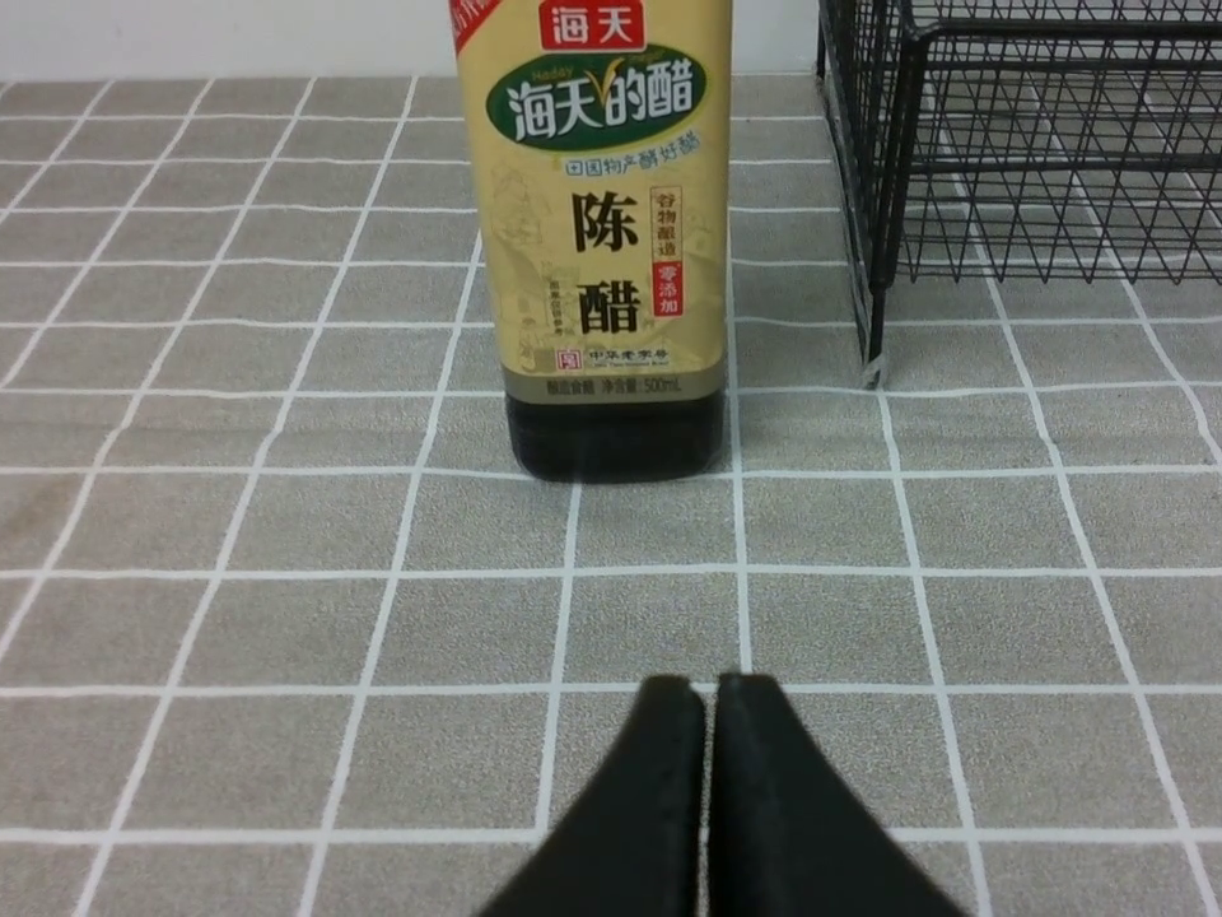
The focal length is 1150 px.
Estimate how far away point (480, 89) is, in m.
0.267
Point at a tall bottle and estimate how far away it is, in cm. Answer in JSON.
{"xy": [593, 74], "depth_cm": 26.4}
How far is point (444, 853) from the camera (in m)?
0.257
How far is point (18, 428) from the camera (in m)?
0.367
